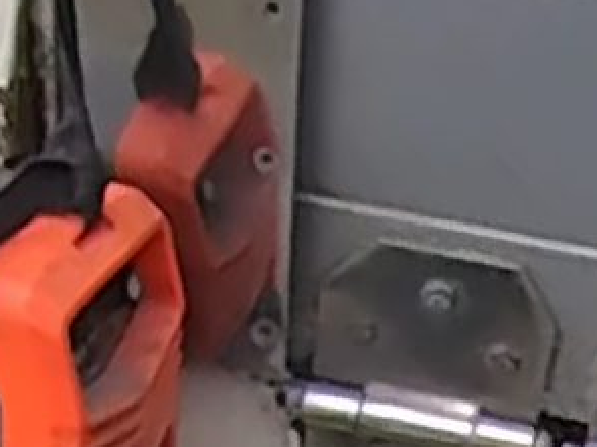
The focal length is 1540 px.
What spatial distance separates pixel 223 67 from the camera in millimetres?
726

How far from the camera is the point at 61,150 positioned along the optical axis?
570 millimetres

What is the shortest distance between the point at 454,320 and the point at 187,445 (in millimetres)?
150

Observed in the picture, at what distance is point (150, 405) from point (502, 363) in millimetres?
151

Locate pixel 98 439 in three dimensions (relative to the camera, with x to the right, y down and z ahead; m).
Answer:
(-0.077, 0.083, 0.584)

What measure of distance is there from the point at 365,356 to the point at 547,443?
0.287ft

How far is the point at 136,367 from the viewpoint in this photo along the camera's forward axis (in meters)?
0.62

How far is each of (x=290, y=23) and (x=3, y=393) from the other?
174mm

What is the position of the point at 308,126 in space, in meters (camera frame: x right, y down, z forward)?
(0.004, -0.040, 0.637)

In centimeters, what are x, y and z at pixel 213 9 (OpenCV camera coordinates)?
(-3.9, -9.8, 71.8)

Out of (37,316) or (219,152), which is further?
(219,152)

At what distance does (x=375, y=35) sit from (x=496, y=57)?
8.3 centimetres

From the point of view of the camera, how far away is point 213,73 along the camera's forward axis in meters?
0.71

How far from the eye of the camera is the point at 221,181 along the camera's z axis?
0.71 m

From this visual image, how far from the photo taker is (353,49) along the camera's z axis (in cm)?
62.8

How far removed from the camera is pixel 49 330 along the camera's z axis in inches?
21.16

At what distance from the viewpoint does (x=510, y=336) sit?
0.65 m

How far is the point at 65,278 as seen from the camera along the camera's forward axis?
0.56 m

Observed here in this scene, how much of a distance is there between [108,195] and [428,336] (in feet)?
0.51

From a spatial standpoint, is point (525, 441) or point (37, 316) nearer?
point (37, 316)
